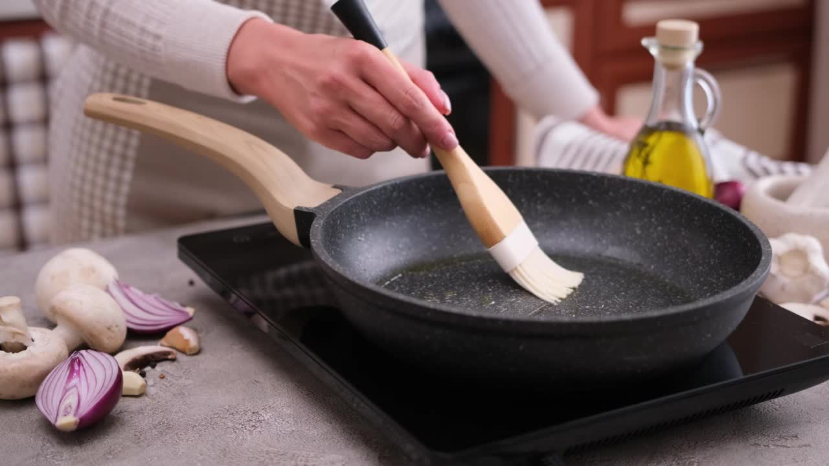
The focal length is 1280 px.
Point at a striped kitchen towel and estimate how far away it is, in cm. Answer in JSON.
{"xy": [613, 154], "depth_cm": 103.7}
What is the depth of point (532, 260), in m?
0.78
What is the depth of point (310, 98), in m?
0.81
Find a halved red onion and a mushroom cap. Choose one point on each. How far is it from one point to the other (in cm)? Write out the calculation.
Halved red onion: pixel (147, 309), depth: about 78.9 cm
Mushroom cap: pixel (70, 275), depth: about 79.2 cm
Offset across the image: about 5.3 cm
Depth offset = 79.2 - 78.9 = 0.3 cm
Total distance = sqrt(offset across the image^2 + depth offset^2) = sqrt(5.3^2 + 0.3^2) = 5.3 cm
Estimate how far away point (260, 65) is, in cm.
84.5
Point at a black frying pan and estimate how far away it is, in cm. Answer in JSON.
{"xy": [467, 294], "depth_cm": 77.5}
